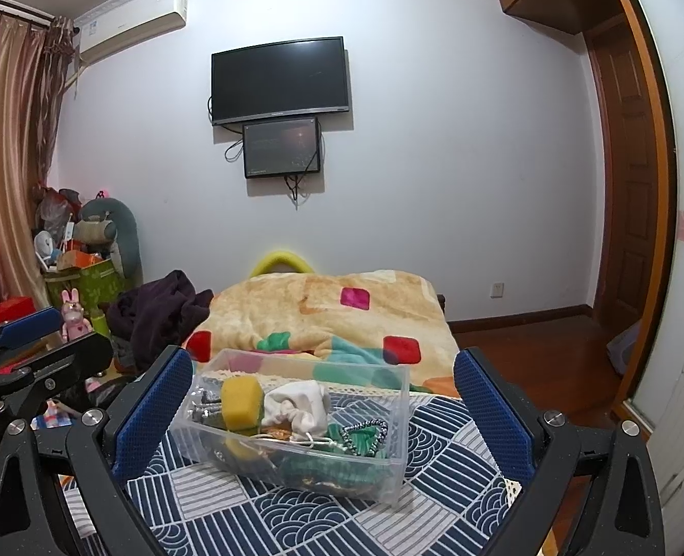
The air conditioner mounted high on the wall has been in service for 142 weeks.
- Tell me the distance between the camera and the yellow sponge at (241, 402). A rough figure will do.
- 0.3 meters
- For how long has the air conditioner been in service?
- 142 weeks
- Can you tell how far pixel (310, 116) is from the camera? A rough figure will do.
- 1.4 meters
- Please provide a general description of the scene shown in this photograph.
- The photograph shows a domestic room in which a clear plastic container of assorted items rests on a navy and white patterned cloth, between blue-padded gripper fingers. Behind it lies a beige blanket with coloured patches, and two dark screens are mounted on the pale wall. Curtains and a collection of miscellaneous belongings occupy the left side, while a brown wooden door stands on the right.
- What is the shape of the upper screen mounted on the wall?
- The upper screen is rectangular.
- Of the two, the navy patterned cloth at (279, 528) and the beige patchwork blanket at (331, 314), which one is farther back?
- the beige patchwork blanket
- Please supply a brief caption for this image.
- Robotic gripper facing a container in a bedroom
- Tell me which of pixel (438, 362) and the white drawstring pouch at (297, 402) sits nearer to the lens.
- the white drawstring pouch at (297, 402)
